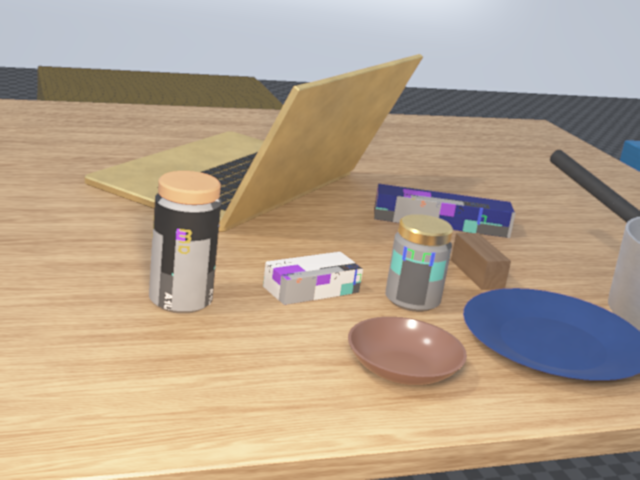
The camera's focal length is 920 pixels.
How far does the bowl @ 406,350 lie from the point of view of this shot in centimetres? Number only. 91.7
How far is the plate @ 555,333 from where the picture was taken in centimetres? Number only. 99.4
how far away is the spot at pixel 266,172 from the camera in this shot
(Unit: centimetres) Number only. 112.5
